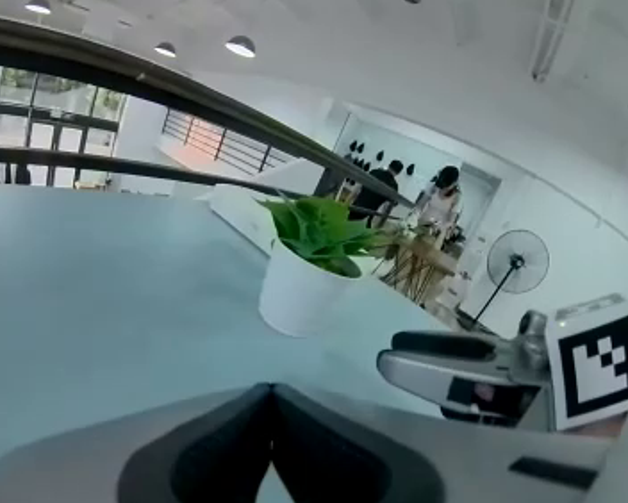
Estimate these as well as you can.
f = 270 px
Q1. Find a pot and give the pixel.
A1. (309,286)

